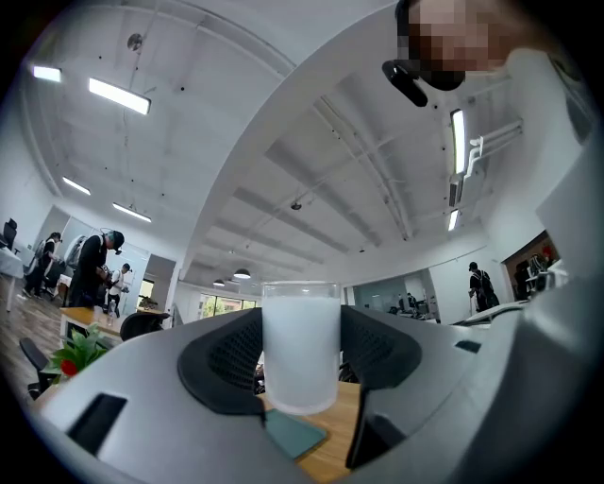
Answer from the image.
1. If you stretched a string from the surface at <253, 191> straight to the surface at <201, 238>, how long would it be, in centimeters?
Between the surface at <253, 191> and the surface at <201, 238>, the distance is 176.7 centimeters.
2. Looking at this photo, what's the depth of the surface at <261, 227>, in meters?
Relative to the camera, the surface at <261, 227> sits at a depth of 4.594 meters.
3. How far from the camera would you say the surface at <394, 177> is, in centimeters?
The camera is separated from the surface at <394, 177> by 252.5 centimeters.
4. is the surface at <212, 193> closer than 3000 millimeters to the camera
yes
